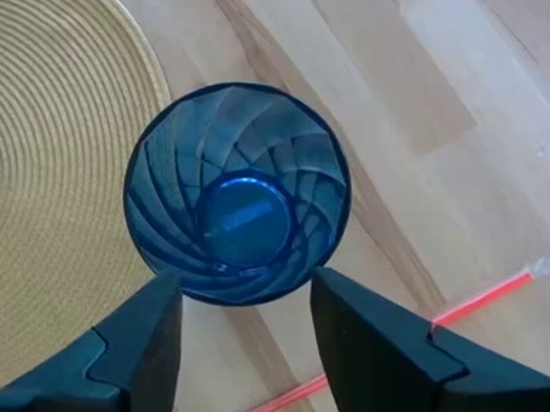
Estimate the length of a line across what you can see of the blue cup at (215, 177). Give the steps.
Physical span ~ 8.7 cm
Edges: (145, 130), (329, 255)
Apparent span = sqrt((329 - 145)**2 + (255 - 130)**2) = 222 px
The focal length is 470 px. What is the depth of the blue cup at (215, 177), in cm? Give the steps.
Distance = focal length * physical span / apparent span = 470 * 8.7 / 222 = 18.4 cm
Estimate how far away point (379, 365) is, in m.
0.077
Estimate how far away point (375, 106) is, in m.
0.295
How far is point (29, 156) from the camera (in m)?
0.313
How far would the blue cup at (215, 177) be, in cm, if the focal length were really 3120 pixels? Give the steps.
Distance = focal length * physical span / apparent span = 3120 * 8.7 / 222 = 122.3 cm
